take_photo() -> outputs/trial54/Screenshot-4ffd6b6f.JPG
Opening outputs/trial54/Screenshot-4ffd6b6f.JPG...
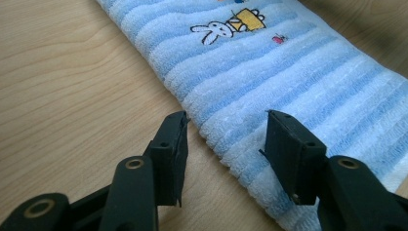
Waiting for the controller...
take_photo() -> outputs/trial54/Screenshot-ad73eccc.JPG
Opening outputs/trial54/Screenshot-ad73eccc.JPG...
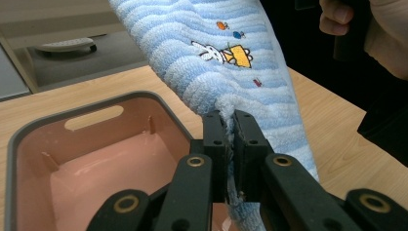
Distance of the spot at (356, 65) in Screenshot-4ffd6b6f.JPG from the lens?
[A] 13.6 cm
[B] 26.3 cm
[A]
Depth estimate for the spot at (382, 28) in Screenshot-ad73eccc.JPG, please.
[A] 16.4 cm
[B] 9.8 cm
[A]
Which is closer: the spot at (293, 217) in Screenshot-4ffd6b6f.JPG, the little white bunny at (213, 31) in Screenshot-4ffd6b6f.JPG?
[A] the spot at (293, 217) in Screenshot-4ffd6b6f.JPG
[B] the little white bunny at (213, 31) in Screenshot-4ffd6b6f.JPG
[A]
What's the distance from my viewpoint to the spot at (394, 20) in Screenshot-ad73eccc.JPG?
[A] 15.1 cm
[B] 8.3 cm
[A]
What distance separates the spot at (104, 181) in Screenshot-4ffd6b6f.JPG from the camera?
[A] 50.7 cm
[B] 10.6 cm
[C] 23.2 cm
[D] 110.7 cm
[B]
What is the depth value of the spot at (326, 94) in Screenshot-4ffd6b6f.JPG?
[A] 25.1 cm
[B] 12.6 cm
[B]
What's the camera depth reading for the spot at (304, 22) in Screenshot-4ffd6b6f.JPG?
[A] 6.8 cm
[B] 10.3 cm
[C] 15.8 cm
[C]
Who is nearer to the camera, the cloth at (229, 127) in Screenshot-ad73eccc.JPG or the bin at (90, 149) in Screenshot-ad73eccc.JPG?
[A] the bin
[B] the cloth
[B]
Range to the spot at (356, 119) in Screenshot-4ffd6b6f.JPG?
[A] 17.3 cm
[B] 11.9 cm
[B]
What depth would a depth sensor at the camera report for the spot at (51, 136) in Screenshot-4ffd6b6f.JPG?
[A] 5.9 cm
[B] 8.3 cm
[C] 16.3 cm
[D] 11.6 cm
[D]
